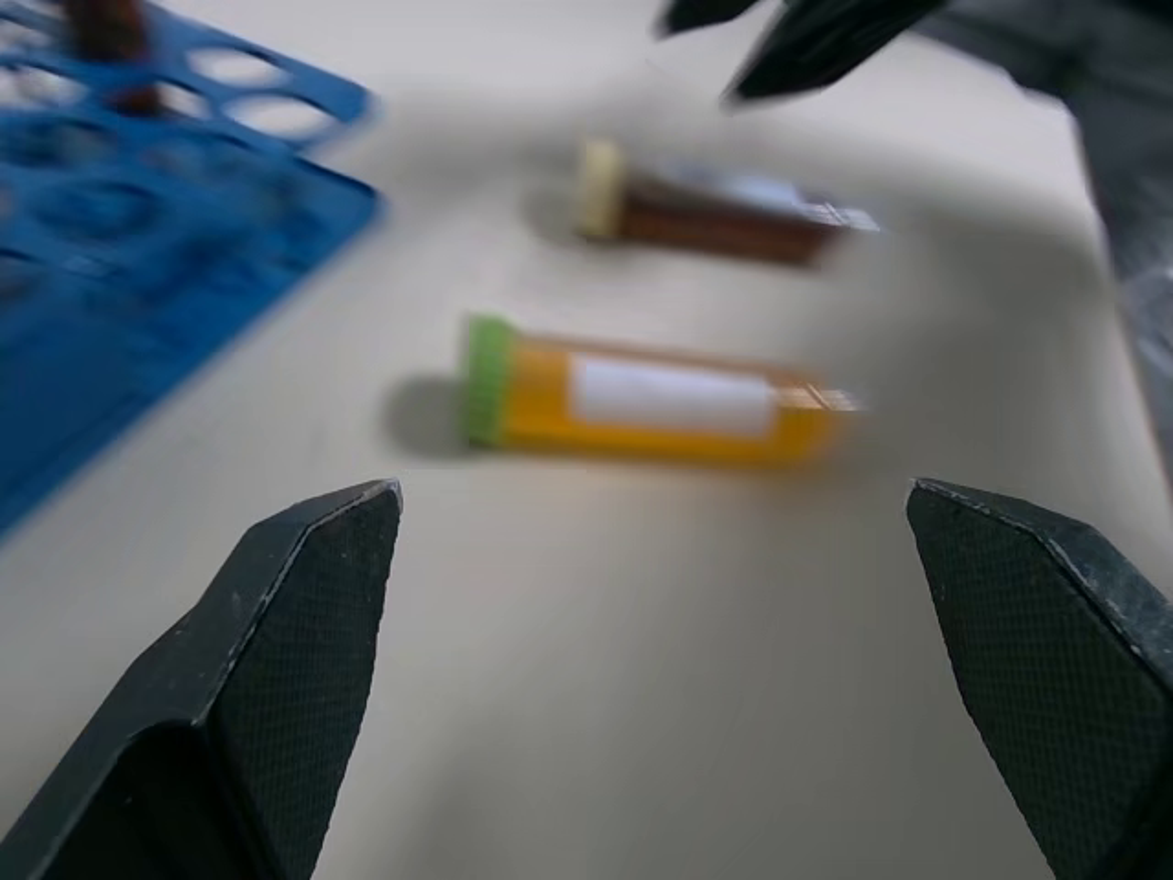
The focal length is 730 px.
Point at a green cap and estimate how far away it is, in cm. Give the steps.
Location: (490, 334)
Endpoints: (485, 444), (492, 318)
Size in the image = √((492 - 485)² + (444 - 318)²) = 126 px
Real size ≈ 3.4 cm
Distance = focal length · real size / size in the image = 730 · 3.4 / 126 = 19.7 cm
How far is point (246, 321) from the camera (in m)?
0.219
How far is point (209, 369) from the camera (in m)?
0.207
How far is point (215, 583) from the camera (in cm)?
6.6
